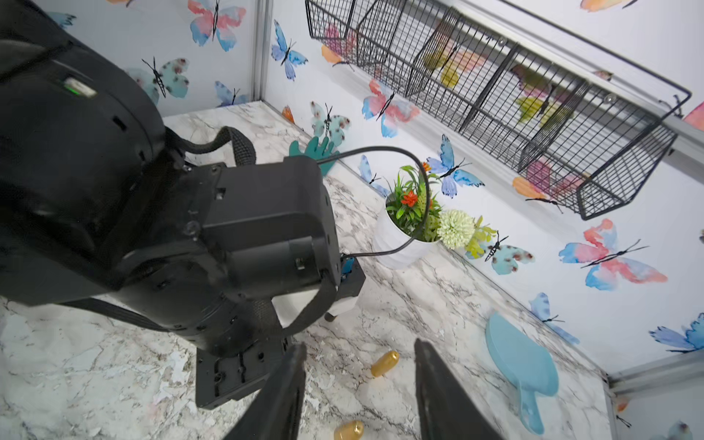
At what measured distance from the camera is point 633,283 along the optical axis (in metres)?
0.48

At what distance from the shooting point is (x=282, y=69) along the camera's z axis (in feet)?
2.40

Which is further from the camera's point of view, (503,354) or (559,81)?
(503,354)

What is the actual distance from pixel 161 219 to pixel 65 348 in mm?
338

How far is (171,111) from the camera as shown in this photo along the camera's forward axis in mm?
648

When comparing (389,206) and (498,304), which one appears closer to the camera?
(389,206)

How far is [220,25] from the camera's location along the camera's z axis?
622 millimetres

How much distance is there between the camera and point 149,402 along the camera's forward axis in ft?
0.91

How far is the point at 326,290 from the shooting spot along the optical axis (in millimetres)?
129

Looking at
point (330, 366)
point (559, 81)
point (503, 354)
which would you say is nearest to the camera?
point (330, 366)

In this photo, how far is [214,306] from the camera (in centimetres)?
13.2

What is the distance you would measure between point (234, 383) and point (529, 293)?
668mm

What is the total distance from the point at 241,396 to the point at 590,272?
2.181 feet

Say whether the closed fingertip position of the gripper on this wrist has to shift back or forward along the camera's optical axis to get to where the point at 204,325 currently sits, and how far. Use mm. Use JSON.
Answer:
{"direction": "forward", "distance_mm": 41}

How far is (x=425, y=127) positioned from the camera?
58.0cm

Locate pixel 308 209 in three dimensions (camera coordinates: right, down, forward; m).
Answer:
(-0.019, -0.003, 0.107)

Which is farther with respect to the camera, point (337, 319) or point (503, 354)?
point (503, 354)

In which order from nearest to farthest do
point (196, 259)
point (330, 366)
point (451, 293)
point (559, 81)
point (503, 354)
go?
1. point (196, 259)
2. point (330, 366)
3. point (559, 81)
4. point (503, 354)
5. point (451, 293)

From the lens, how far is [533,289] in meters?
0.59

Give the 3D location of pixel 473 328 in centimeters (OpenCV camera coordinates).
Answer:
(24.3, 20.8, 49.8)

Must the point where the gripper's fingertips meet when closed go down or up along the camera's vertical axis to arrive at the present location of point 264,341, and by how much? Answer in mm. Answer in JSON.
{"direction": "down", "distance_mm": 33}

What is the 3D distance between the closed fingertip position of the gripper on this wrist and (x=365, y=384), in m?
0.32

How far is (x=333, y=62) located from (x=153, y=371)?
676mm

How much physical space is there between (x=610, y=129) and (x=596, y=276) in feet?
0.95

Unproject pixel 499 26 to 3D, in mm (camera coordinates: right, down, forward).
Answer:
(241, -295, 405)

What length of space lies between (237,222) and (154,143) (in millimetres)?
45

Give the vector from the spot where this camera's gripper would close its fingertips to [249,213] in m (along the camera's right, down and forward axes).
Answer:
(-0.044, -0.053, 0.009)
